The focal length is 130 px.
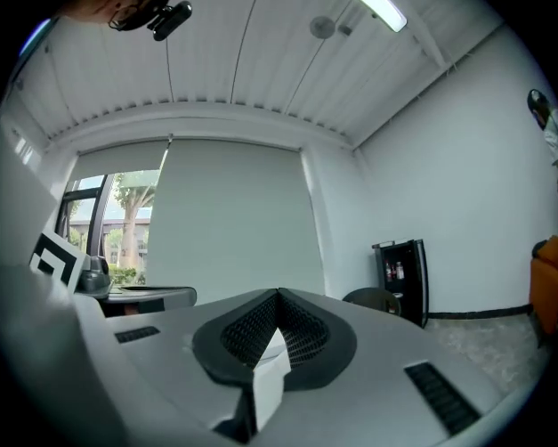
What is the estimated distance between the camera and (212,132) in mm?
1341

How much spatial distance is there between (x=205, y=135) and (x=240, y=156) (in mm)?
537

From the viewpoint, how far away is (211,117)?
1254 mm

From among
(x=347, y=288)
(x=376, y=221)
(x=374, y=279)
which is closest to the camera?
(x=347, y=288)

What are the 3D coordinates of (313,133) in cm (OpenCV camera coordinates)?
(50.3, -130.6, 169.3)

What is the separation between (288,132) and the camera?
65.19 inches

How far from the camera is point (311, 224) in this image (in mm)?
1600

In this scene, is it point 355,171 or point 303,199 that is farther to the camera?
point 355,171

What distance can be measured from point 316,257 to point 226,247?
0.987 m

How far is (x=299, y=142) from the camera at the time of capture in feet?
5.831

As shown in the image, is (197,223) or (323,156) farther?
(323,156)

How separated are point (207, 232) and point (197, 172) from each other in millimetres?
677

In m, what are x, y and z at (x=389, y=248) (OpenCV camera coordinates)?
(1.187, 0.272, 1.193)

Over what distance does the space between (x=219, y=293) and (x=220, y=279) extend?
127 mm

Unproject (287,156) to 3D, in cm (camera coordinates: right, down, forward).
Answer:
(12.7, -95.1, 177.5)

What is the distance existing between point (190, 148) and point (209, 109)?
20.58 inches

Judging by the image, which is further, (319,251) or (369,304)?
(319,251)

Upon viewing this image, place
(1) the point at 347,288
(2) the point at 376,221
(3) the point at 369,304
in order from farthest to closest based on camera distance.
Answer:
(2) the point at 376,221 > (1) the point at 347,288 > (3) the point at 369,304

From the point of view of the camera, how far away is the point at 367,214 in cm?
178.1

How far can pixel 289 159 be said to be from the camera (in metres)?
1.768

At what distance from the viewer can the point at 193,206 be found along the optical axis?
1.155 metres

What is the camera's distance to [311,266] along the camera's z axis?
144.2cm

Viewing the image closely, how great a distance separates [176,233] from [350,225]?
1.887m
